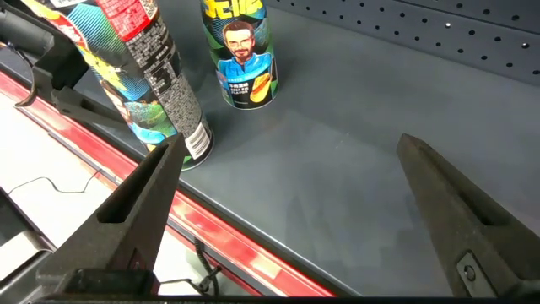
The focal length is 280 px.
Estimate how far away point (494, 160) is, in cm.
23.9
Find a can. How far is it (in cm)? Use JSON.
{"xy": [234, 18], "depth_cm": 22.4}
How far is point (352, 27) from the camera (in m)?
0.354
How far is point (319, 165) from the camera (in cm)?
24.6
